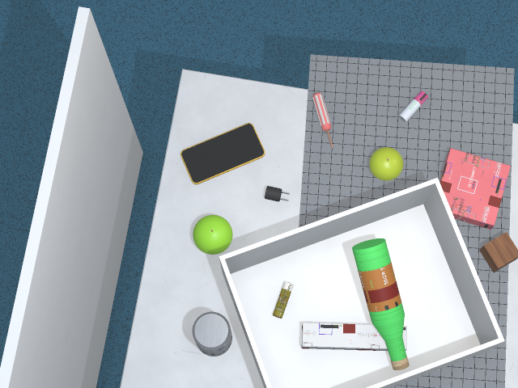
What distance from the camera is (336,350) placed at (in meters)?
2.284

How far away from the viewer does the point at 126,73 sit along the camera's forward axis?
3.205m

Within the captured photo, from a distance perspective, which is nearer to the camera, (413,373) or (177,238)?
(413,373)

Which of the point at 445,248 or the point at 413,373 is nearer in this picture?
the point at 413,373

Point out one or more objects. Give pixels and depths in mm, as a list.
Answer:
- screwdriver (322, 113): 2367 mm
- cube (499, 252): 2275 mm

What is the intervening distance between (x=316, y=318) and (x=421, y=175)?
333 millimetres

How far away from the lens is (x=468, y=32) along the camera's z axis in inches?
126.95

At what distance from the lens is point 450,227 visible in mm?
2186

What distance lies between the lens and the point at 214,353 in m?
2.232

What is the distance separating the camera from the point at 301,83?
319.6 cm

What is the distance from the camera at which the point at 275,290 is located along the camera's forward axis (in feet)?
7.574

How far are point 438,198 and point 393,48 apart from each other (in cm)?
108.6

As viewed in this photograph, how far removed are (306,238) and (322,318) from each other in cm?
16.2

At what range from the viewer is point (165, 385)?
7.466 feet

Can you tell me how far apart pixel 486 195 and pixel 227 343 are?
54.7cm

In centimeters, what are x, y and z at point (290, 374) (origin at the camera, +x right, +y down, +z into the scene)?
(5.7, 32.4, 227.4)

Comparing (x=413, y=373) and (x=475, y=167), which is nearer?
(x=413, y=373)

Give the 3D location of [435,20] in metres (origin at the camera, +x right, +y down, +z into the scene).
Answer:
(0.451, -0.442, 3.232)
